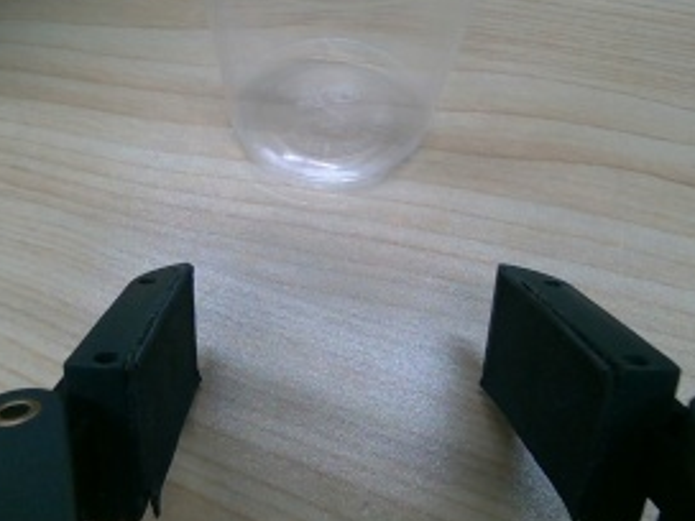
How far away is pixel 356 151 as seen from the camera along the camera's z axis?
12.7cm

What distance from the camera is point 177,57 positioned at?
15.3cm

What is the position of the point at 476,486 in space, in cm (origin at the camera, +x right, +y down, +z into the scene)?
(2.3, 4.0, 10.0)

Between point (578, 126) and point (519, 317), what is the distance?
0.281ft

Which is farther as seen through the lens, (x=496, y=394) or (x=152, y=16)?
(x=152, y=16)

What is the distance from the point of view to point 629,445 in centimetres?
6.8

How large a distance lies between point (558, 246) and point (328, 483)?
7.3 centimetres

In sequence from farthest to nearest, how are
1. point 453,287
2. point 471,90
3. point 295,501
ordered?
point 471,90, point 453,287, point 295,501

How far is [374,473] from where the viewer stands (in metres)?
0.100

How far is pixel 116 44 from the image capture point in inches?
6.07

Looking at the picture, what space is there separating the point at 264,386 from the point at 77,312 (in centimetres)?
4.2

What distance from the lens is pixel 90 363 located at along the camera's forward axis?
0.061 m

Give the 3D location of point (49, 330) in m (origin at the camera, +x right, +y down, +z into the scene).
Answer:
(-0.061, 0.014, 0.108)

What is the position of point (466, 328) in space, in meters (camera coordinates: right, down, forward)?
(0.024, 0.014, 0.116)

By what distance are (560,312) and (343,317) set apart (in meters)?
0.049

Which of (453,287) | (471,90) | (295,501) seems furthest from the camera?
(471,90)

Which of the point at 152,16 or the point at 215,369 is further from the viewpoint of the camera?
the point at 152,16

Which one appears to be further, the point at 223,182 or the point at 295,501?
the point at 223,182

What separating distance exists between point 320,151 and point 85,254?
5.7 cm

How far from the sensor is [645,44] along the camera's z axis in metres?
0.169

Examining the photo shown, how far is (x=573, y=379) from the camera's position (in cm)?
7.2

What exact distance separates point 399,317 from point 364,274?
1.2 cm

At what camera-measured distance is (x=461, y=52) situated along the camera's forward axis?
0.532ft
